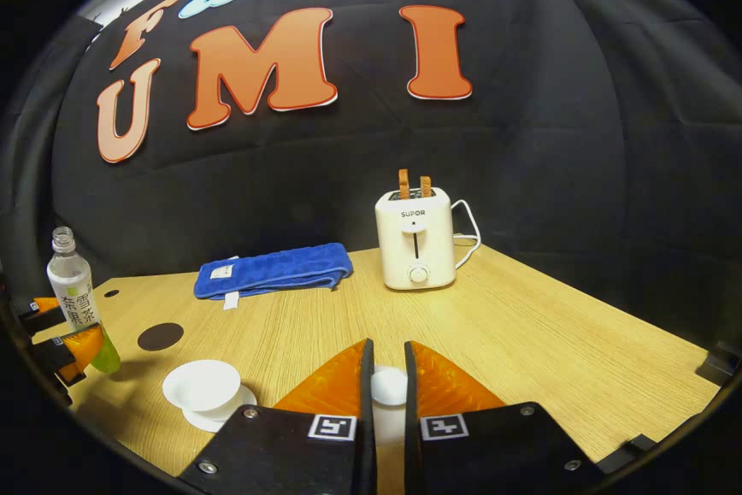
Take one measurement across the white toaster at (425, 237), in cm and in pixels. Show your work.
Physical span: about 12.2 cm
Endpoints: (379, 242), (452, 235)
Span in pixels = sqrt((452 - 379)^2 + (242 - 235)^2) = 73 px
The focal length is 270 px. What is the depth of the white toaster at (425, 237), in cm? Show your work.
Distance from the camera = focal length * physical span / span in pixels = 270 * 12.2 / 73 = 45.1 cm
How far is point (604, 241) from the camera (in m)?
0.549
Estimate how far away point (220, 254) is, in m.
0.651
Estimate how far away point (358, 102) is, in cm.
58.5
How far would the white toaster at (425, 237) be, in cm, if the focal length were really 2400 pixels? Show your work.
Distance from the camera = focal length * physical span / span in pixels = 2400 * 12.2 / 73 = 401.1 cm
